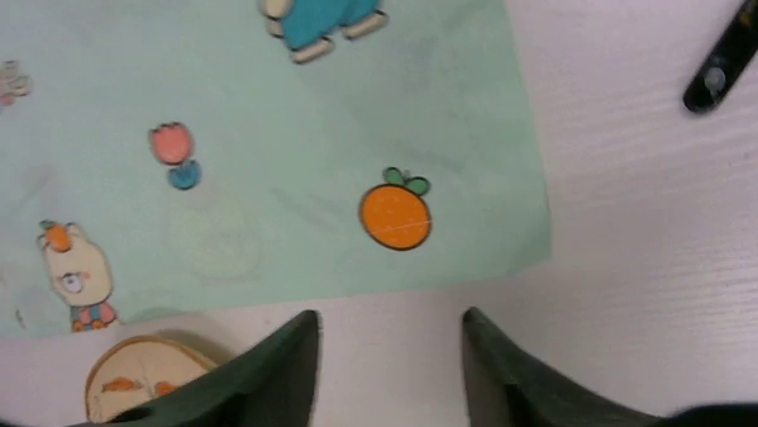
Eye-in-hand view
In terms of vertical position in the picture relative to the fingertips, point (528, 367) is further down.
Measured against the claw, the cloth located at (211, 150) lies left.
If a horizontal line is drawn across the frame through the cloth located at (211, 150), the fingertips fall below it.
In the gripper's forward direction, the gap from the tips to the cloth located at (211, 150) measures 13.6 cm.
